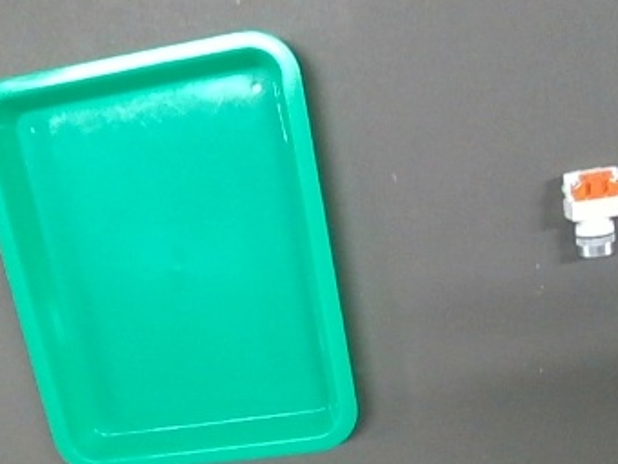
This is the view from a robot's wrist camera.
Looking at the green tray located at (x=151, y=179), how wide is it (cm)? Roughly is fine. 26 centimeters
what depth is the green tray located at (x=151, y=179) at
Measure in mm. 564 millimeters
